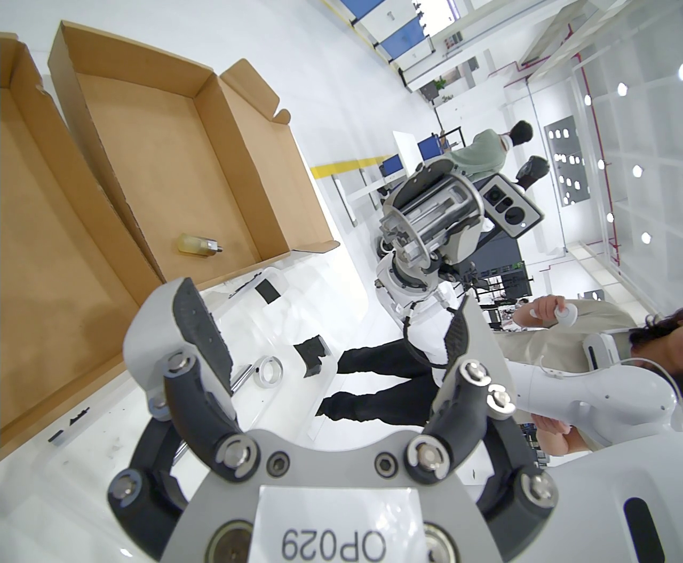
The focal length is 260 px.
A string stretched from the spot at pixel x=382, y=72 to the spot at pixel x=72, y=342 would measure 21.1 feet.
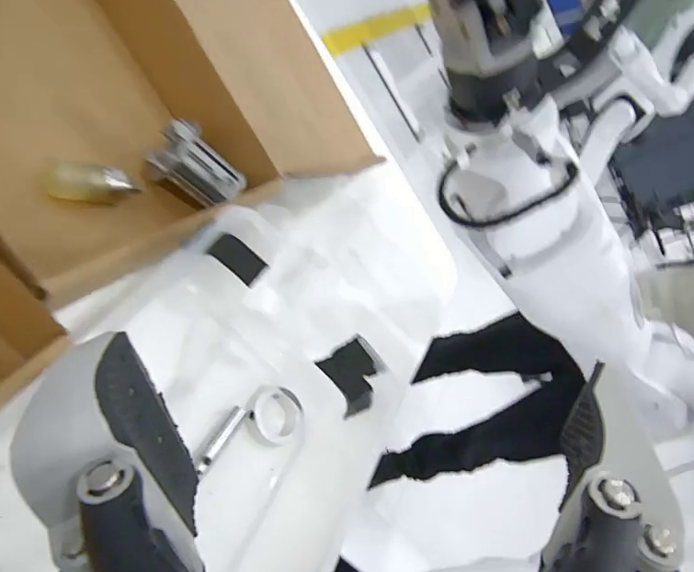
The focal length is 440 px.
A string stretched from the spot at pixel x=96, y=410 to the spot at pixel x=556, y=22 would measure 9.6 feet.
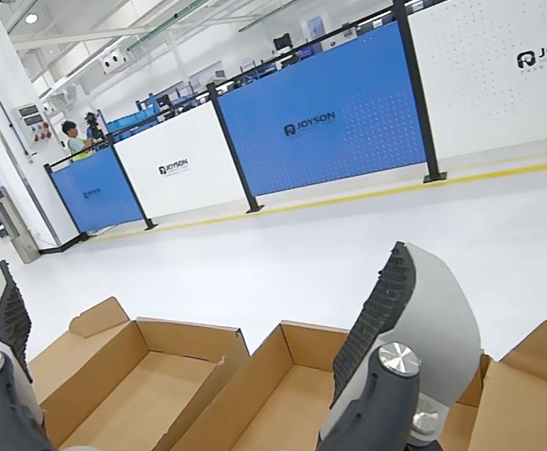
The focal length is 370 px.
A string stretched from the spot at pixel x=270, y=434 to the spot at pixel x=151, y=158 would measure 10.9 feet.
